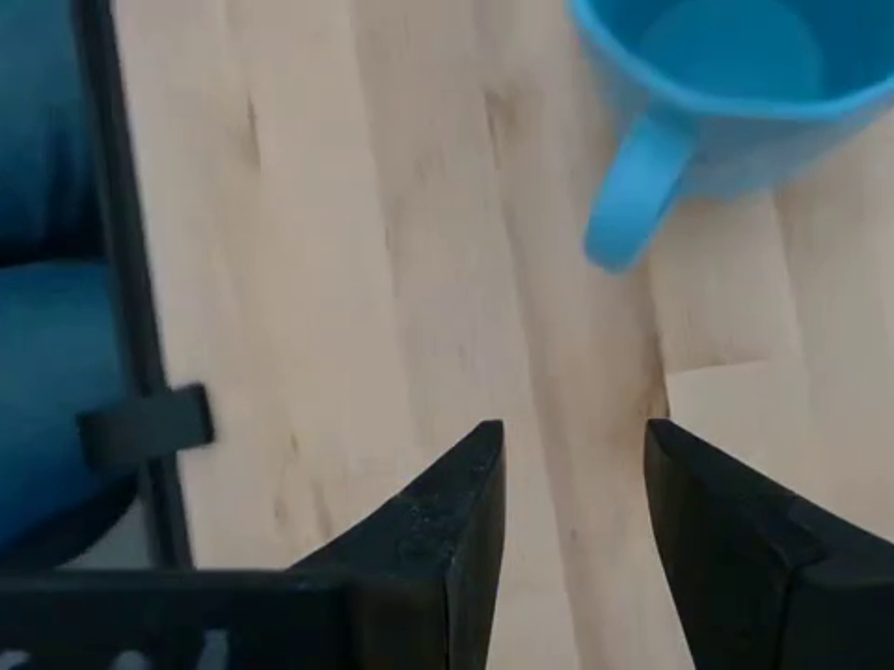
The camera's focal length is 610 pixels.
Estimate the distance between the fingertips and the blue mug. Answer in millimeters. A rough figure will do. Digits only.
154
